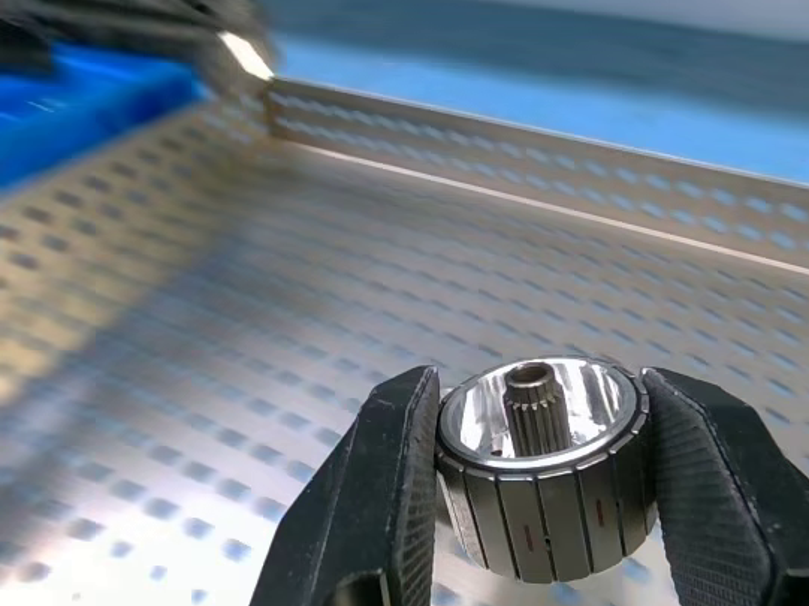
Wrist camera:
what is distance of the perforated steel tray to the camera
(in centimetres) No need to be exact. 26 cm
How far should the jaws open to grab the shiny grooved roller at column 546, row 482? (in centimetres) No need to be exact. 3 cm
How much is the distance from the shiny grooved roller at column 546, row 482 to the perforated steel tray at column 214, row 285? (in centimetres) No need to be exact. 22 cm
